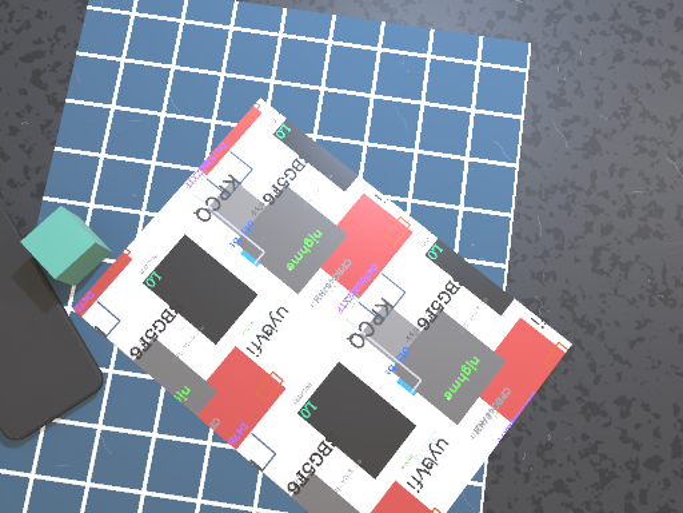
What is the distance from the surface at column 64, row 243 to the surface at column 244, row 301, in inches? 5.1
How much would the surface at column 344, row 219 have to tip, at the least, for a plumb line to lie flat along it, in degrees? 90
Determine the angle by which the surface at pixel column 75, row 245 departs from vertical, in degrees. 90
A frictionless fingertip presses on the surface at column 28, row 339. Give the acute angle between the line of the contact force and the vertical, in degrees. 0
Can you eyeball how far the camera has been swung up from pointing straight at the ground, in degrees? 10
